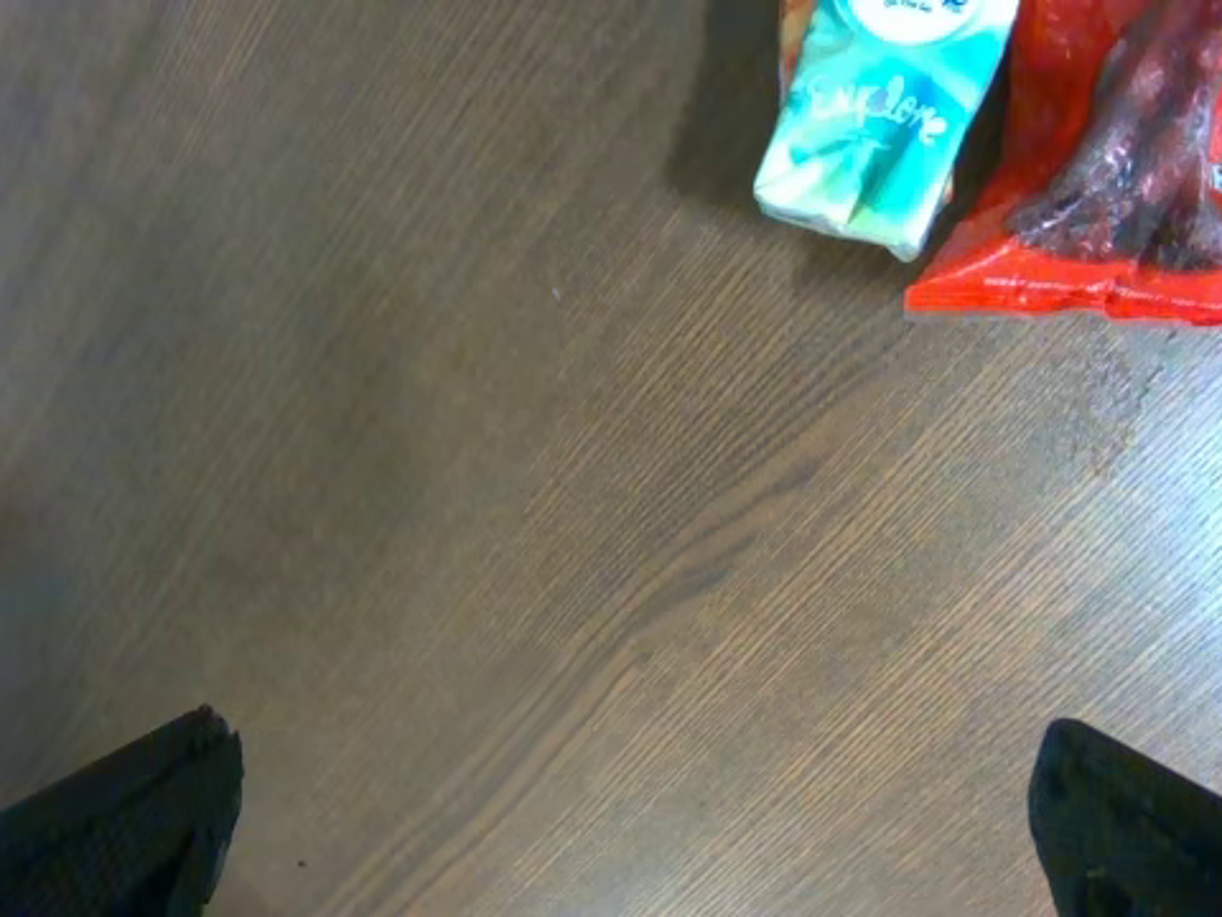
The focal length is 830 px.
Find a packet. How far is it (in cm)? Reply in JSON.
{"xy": [889, 67], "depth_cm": 23.3}
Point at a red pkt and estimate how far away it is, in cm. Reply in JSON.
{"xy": [1106, 227], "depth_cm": 22.1}
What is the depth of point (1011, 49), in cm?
24.9
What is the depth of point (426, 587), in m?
0.338
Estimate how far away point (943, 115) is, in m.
0.230
